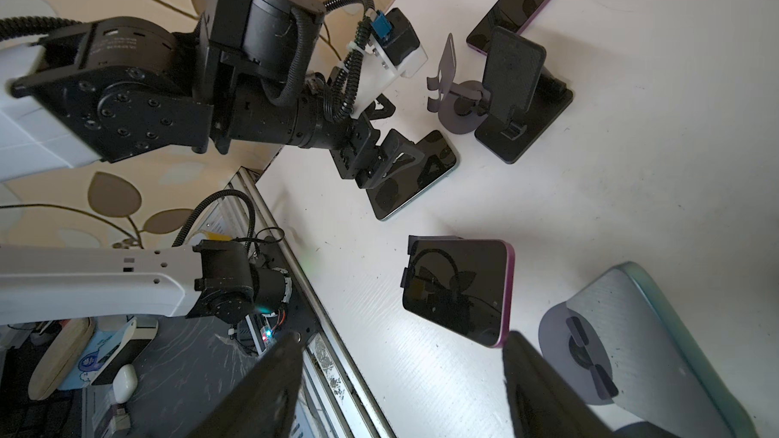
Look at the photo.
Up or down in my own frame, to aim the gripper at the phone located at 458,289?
down
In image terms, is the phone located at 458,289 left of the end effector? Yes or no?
no
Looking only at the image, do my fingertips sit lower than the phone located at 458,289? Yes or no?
yes
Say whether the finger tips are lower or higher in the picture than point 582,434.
higher
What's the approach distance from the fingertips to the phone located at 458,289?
about 4.6 inches
